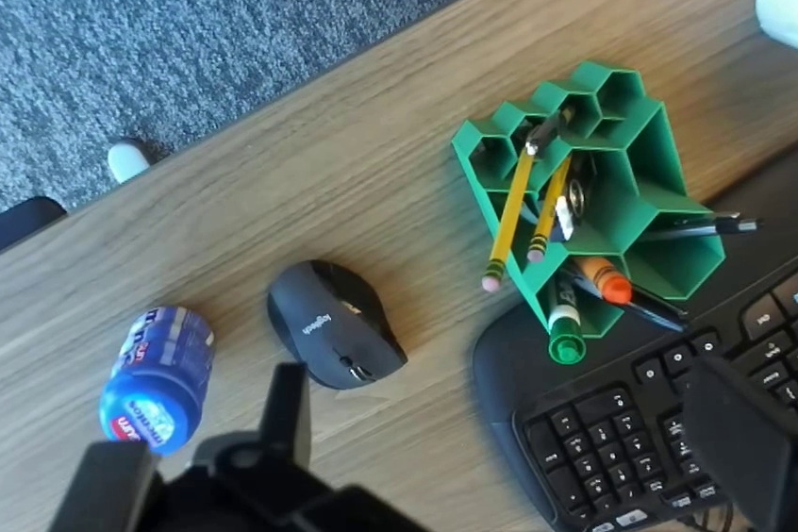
**Question:** To keep the dark Logitech mouse from colliding with the blue gum bottle at (159, 380), which sideways direction in the image should it not be moved, right or left?
**Answer:** left

**Question:** Swiping on a touchscreen showing this image from the blue gum bottle at (159, 380) straight over to the dark Logitech mouse, would the swipe go right or left?
**Answer:** right

